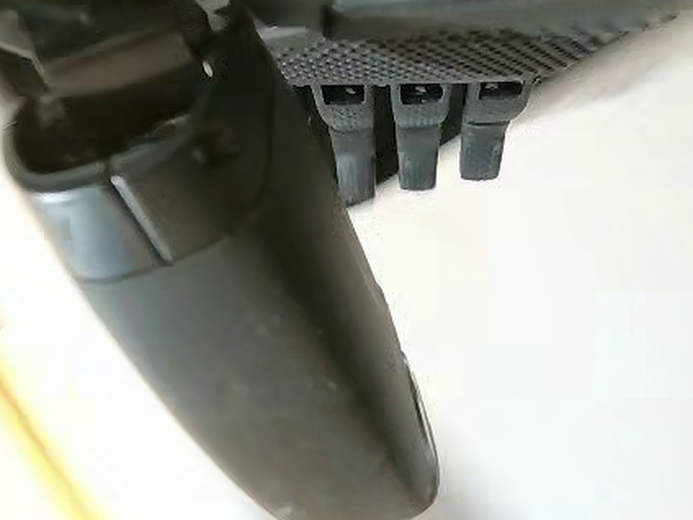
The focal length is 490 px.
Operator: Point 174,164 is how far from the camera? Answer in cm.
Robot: 5.0 cm.
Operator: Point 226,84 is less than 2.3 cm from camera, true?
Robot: Nope.
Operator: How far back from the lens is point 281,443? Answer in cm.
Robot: 7.2 cm.
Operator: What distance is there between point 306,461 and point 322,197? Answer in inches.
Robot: 1.6 in.
